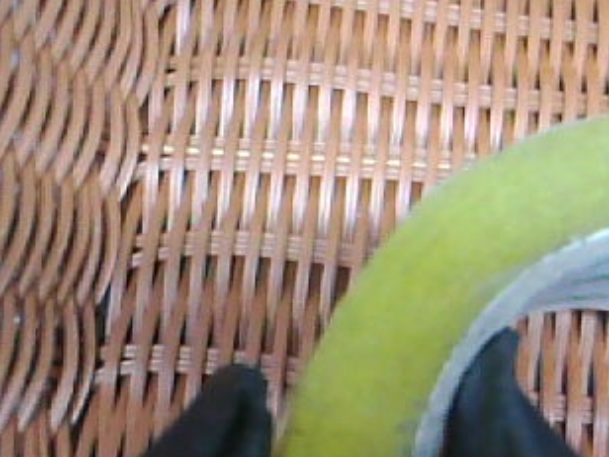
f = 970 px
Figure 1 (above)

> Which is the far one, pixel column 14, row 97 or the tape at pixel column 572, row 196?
pixel column 14, row 97
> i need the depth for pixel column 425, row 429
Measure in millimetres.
around 116 mm
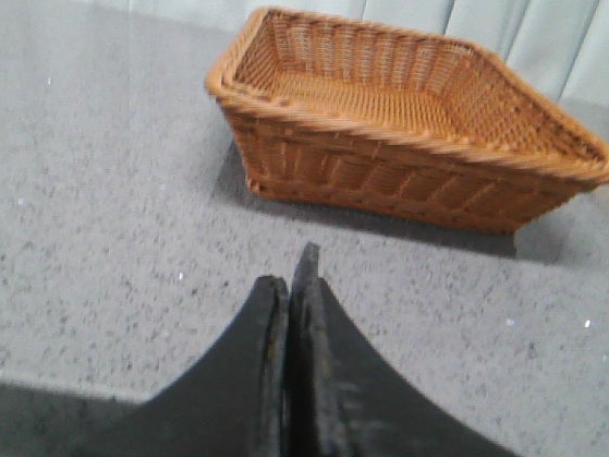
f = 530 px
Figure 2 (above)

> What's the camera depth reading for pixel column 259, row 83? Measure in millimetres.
around 429 mm
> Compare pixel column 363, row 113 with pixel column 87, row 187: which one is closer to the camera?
pixel column 87, row 187
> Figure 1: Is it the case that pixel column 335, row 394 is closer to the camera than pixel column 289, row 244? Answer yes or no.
yes
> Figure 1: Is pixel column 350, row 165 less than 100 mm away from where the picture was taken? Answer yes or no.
no
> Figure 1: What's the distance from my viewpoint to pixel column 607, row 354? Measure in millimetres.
around 178 mm
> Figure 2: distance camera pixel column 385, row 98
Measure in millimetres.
around 544 mm
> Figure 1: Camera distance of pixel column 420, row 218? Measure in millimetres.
around 125 mm
